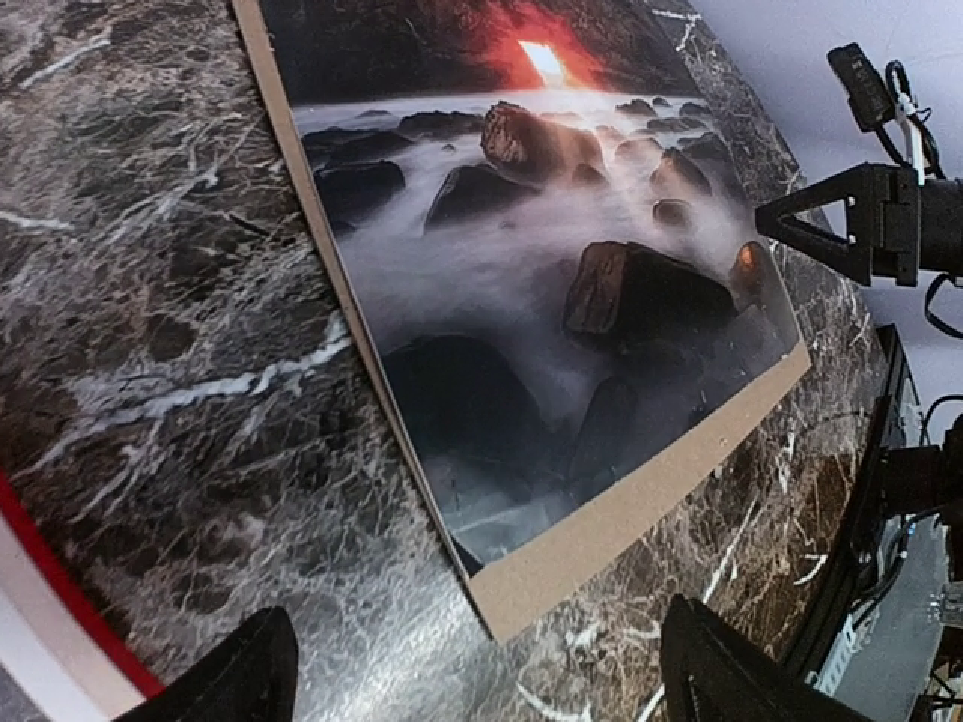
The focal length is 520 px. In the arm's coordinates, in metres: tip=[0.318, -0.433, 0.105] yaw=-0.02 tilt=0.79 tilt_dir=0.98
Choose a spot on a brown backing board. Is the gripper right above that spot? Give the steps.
Brown backing board: at (530, 579)
Where the gripper would land: (360, 569)
Gap right in the picture ≈ 0.067 m
Gap up in the picture ≈ -0.010 m
Picture right, in the arm's axes = (cos(yaw), sin(yaw)) = (cos(-0.02), sin(-0.02)) = (1.000, -0.020)
Picture up, in the arm's axes = (-sin(yaw), cos(yaw)) = (0.020, 1.000)
Move = gap right × picture right + gap up × picture up = 0.067 × (1.000, -0.020) + (-0.010) × (0.020, 1.000) = (0.067, -0.011) m
Target = tip + move = (0.318, -0.433) + (0.067, -0.011) = (0.385, -0.444) m
Length of the move = √(0.067² + (-0.011)²) = 0.068 m
Lined up (within 0.02 m)? 0.068 ≥ 0.02, so no
